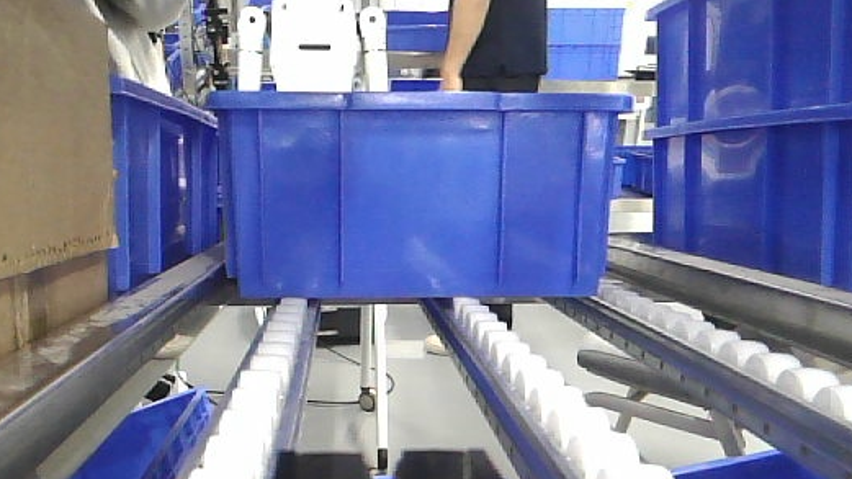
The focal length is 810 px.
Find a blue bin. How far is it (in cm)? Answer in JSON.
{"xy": [417, 192], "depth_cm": 67.9}
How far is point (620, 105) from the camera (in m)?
0.658
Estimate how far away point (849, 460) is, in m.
0.368
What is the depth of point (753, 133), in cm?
78.7
